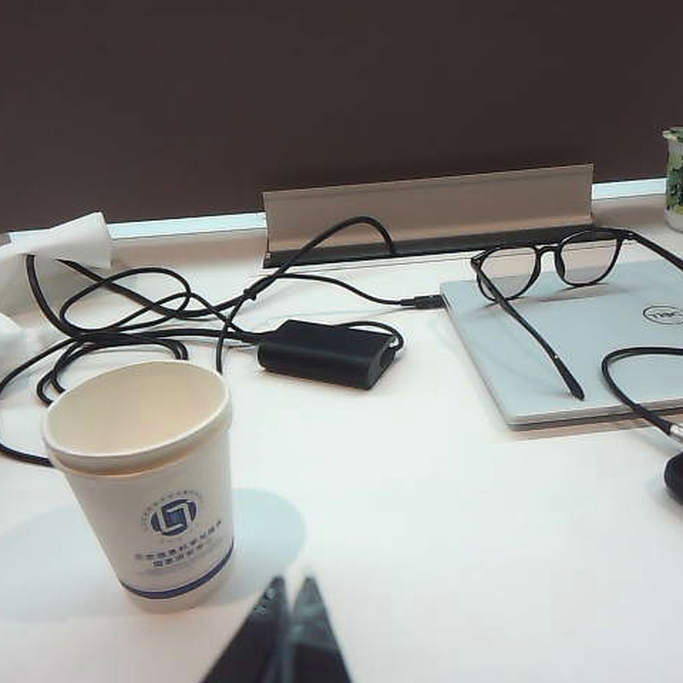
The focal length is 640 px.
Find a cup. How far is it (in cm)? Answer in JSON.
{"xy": [148, 477], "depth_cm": 24.8}
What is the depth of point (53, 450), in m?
0.247
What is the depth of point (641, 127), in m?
0.743
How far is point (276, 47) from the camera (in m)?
0.674
